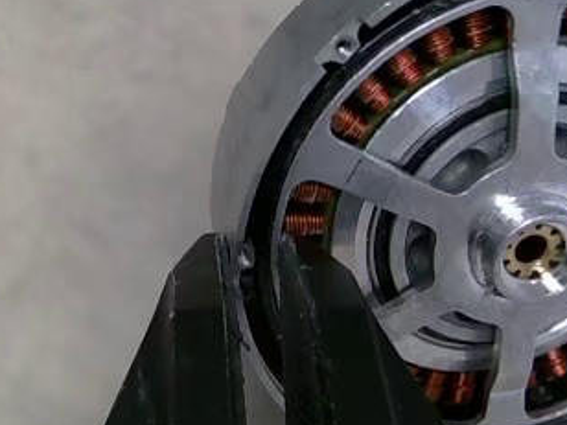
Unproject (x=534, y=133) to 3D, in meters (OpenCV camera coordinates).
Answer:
(0.031, -0.010, 0.097)

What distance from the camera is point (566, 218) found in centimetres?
10.1

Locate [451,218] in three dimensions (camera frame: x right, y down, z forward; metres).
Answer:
(0.022, 0.001, 0.100)

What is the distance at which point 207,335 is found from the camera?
77mm

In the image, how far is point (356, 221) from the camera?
10.2cm

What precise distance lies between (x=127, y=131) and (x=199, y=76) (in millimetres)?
21

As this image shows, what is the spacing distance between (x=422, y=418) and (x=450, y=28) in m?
0.05

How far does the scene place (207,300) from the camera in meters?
0.08

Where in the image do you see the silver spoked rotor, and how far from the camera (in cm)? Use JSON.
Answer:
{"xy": [536, 251], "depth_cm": 10.5}

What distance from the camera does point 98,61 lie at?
0.478 feet

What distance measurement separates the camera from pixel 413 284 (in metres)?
0.11

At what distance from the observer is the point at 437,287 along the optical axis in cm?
10.4

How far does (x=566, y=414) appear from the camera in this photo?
12.1 centimetres

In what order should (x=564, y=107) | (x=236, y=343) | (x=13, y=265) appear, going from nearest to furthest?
(x=236, y=343) < (x=564, y=107) < (x=13, y=265)

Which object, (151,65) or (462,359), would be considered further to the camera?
(151,65)

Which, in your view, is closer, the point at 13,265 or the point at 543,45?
the point at 543,45

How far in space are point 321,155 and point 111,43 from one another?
2.61 inches

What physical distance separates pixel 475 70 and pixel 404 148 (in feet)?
0.04

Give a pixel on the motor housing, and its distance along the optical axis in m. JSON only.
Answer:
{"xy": [313, 74], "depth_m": 0.094}
